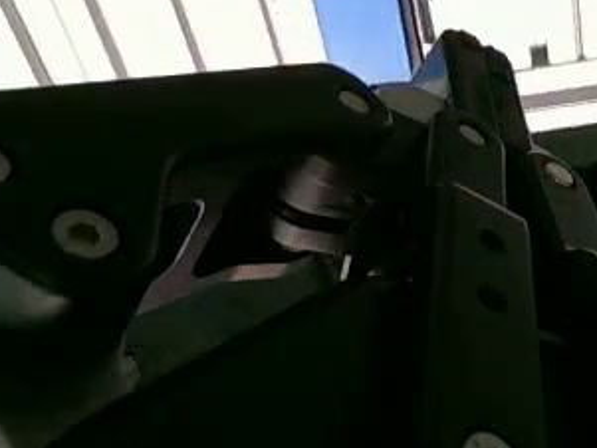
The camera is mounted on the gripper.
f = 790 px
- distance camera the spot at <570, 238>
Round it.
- approx. 11 cm
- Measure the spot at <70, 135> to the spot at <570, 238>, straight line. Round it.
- approx. 7 cm
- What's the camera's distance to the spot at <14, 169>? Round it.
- approx. 8 cm
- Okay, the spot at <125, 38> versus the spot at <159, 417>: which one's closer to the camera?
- the spot at <159, 417>
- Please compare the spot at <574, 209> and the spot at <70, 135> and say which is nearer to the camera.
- the spot at <70, 135>
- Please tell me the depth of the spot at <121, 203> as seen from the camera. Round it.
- approx. 8 cm
